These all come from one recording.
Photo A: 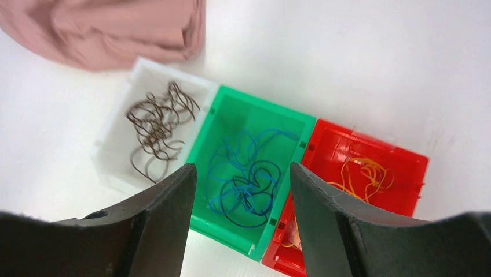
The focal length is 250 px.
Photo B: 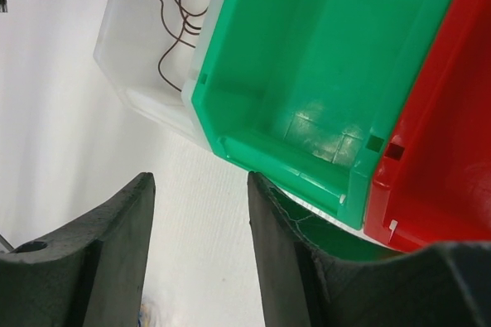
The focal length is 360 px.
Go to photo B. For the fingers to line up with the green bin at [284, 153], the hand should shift 5.9cm to the right.
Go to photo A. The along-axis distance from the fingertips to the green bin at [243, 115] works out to 15.0cm.
